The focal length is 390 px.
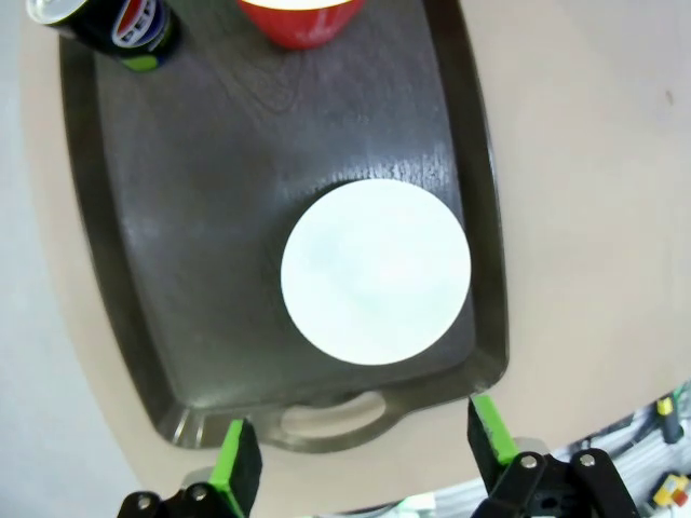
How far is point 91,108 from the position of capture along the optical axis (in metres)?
0.223

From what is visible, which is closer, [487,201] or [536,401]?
[487,201]

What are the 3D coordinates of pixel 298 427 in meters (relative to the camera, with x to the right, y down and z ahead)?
(-0.032, 0.133, 0.306)

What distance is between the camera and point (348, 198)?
235 mm

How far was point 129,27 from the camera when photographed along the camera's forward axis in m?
0.163

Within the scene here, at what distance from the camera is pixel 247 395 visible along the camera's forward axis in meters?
0.294

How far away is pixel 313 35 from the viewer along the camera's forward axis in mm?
201

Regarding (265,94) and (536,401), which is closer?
(265,94)

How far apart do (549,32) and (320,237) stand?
283mm

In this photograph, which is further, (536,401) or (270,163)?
(536,401)

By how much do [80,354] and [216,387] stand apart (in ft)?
0.392

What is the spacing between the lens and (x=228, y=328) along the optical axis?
0.279m

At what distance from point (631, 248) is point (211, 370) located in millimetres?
436

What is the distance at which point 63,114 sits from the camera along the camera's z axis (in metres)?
0.225

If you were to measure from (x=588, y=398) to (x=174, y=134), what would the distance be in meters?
0.496

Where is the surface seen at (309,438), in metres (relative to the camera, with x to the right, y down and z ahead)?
(-0.023, 0.143, 0.305)

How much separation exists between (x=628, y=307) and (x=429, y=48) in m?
0.356

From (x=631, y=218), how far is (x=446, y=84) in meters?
0.262

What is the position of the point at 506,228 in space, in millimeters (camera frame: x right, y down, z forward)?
(141, -33, 305)

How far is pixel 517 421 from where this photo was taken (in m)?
0.357

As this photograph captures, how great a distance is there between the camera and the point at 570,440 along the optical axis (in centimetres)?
38.8
